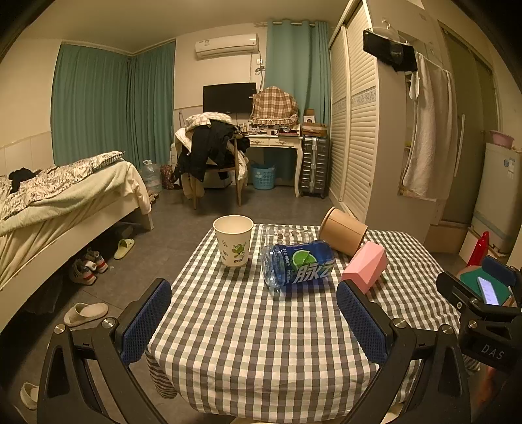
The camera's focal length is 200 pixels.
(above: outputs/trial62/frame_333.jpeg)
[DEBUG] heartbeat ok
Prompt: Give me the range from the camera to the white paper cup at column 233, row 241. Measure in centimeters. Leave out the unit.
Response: 33.0

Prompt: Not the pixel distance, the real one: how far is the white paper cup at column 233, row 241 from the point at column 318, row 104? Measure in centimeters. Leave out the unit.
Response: 252.2

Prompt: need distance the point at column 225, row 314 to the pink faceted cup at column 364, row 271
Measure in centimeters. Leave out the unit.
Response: 21.8

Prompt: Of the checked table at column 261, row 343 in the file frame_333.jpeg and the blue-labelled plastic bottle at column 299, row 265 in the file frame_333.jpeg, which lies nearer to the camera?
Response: checked table

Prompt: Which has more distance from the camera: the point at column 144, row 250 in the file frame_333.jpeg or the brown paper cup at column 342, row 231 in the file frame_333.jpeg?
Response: point at column 144, row 250 in the file frame_333.jpeg

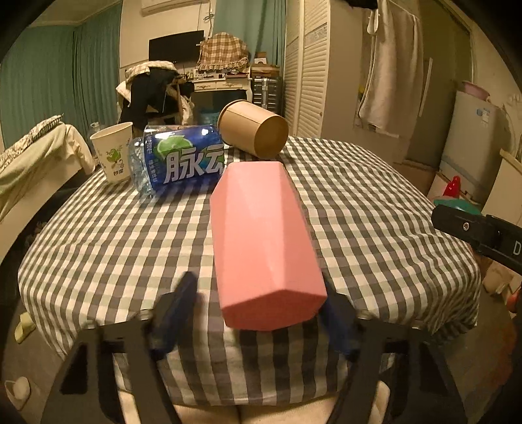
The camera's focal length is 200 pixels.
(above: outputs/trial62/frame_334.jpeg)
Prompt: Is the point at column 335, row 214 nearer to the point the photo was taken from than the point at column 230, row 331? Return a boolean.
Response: False

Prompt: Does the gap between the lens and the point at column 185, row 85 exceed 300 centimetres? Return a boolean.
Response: False

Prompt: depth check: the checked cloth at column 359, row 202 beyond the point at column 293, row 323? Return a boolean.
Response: True

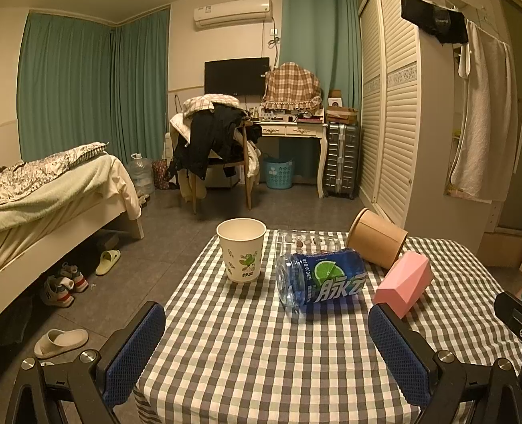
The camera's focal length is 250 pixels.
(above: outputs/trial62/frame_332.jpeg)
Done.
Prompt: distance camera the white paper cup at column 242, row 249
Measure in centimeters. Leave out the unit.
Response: 32.6

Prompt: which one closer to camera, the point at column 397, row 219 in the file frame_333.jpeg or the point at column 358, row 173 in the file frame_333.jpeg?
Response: point at column 397, row 219 in the file frame_333.jpeg

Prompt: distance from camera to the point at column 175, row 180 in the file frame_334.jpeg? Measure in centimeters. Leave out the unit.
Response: 20.9

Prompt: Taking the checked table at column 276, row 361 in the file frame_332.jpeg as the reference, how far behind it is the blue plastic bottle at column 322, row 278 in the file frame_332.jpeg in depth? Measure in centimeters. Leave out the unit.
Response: 5.4

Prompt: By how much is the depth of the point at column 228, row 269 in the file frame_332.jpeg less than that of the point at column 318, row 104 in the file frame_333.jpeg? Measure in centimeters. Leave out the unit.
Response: 178.5

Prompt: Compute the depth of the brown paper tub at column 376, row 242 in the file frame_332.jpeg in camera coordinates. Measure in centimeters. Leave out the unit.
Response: 35.4

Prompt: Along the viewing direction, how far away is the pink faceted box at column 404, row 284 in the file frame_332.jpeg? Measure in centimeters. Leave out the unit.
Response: 25.7

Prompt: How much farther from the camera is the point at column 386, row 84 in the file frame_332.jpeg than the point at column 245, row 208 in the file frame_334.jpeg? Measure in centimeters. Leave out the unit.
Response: 140.3

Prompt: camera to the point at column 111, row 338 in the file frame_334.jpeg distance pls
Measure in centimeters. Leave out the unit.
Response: 5.5

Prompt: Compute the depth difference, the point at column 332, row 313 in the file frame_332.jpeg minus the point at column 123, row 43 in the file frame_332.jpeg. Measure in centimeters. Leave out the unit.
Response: -215.1

